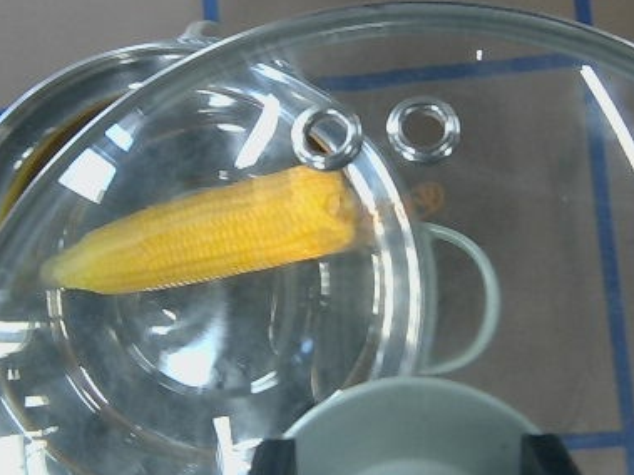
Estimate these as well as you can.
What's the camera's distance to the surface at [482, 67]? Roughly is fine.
around 48 centimetres

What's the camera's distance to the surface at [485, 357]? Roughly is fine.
around 49 centimetres

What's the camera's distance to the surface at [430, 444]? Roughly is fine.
around 15 centimetres

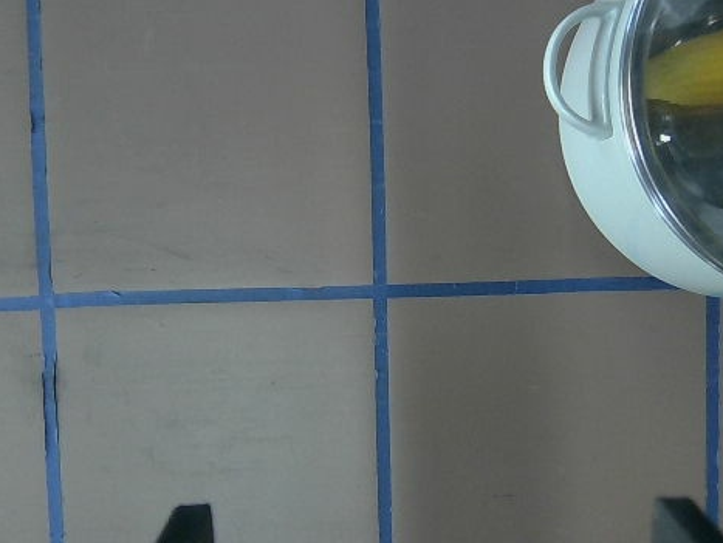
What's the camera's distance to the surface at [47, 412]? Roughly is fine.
around 52 centimetres

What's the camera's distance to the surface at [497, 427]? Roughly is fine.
around 52 centimetres

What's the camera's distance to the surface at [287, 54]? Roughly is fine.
around 51 centimetres

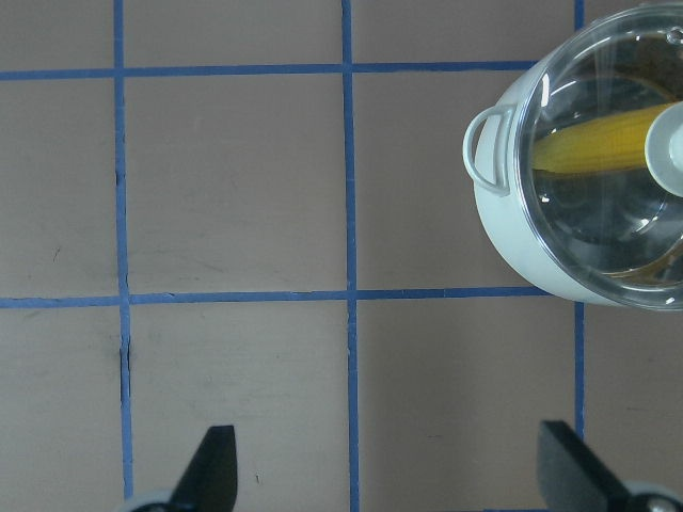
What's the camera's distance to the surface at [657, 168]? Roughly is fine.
around 36 centimetres

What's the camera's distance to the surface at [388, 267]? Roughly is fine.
around 52 centimetres

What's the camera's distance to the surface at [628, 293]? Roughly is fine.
around 39 centimetres

